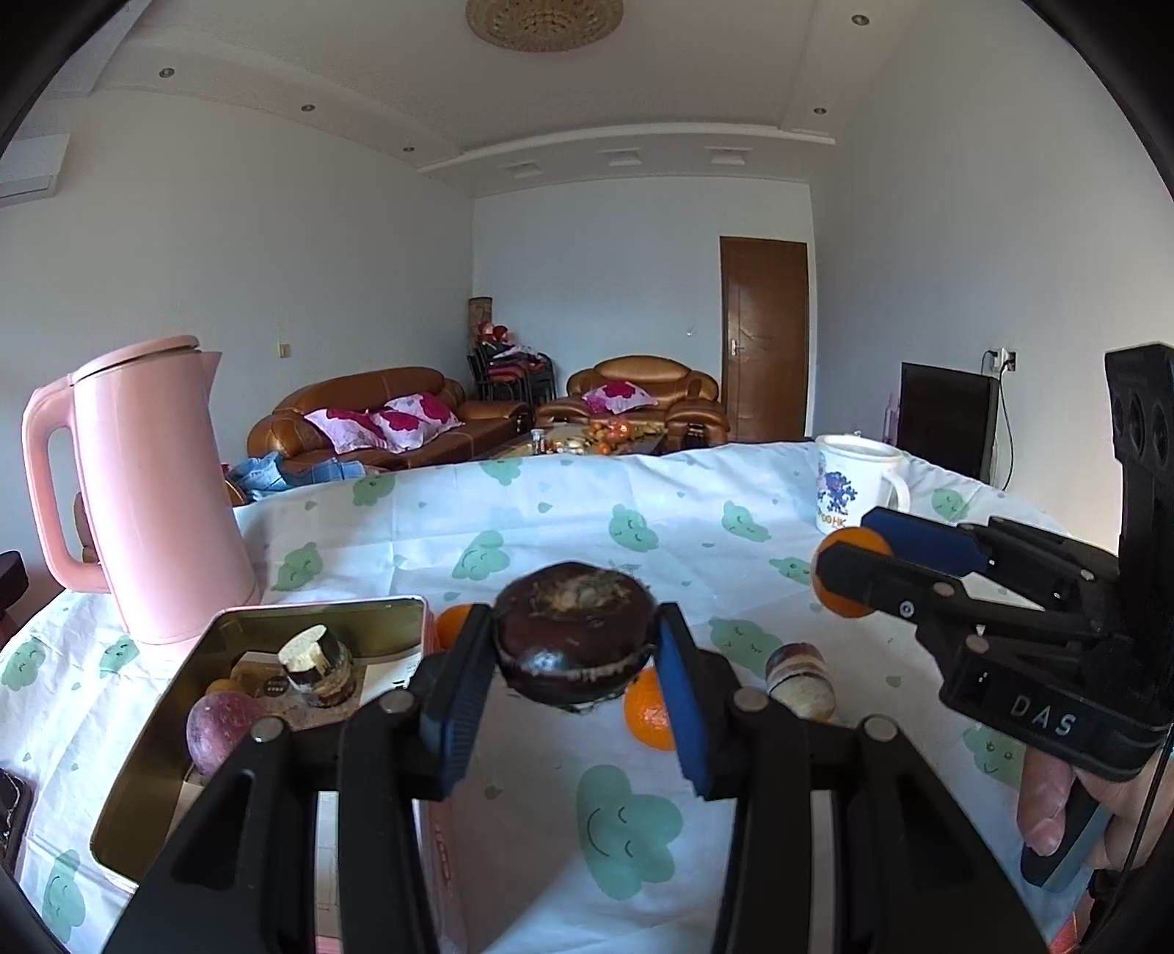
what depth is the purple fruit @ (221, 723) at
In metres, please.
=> Depth: 0.133 m.
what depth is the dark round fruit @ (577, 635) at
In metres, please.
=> Depth: 0.099 m.
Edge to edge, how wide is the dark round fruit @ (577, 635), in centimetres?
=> Maybe 4.0 cm.
